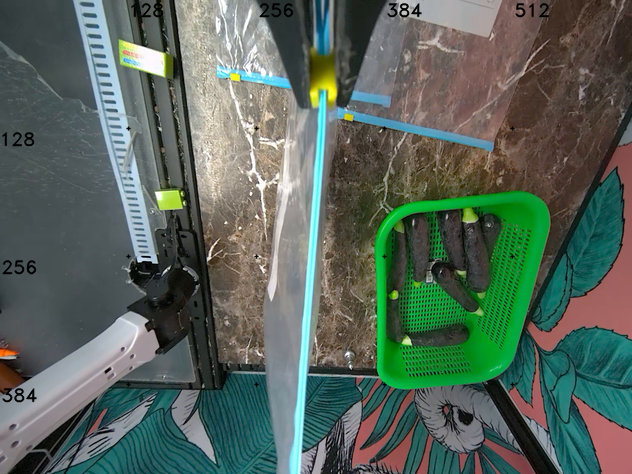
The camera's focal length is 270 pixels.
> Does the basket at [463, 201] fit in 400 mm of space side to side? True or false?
True.
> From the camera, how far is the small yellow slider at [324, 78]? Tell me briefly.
Maybe 78 mm.
